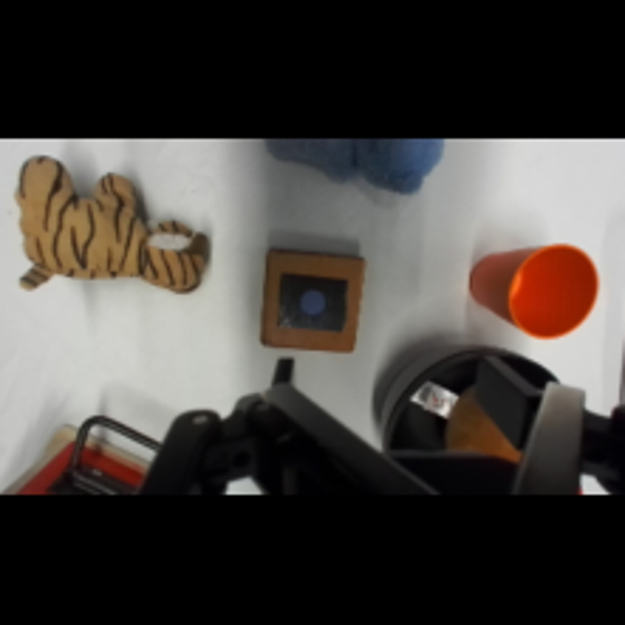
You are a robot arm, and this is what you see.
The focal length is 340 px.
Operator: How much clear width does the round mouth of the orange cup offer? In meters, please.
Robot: 0.072
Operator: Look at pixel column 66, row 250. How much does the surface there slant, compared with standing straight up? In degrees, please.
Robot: 74
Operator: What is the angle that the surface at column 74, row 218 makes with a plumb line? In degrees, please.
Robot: 70
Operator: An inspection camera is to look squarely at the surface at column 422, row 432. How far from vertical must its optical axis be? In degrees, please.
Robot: 2
